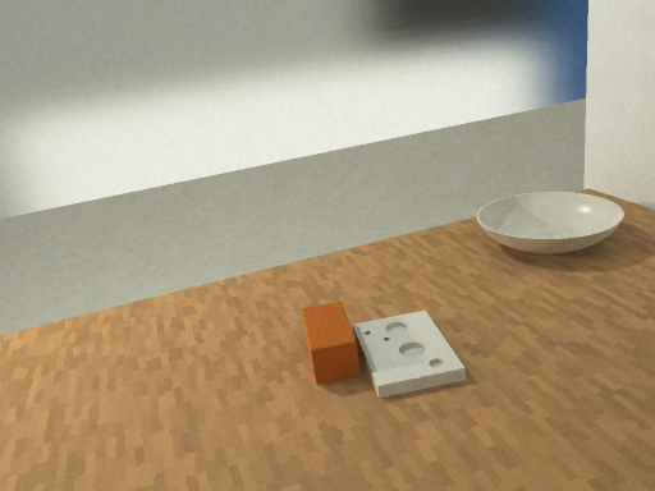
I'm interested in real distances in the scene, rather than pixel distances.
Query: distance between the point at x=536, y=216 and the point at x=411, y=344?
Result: 38 centimetres
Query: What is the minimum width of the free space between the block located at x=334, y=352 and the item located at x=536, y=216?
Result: 25 centimetres
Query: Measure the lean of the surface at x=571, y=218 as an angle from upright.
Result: 58°
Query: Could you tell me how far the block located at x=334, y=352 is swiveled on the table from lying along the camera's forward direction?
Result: 5°
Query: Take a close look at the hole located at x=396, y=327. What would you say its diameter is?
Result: 2 centimetres
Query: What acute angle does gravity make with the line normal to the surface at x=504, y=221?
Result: 36°
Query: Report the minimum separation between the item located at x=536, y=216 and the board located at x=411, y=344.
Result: 17 centimetres
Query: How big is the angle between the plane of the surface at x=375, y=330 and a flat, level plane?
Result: 1°
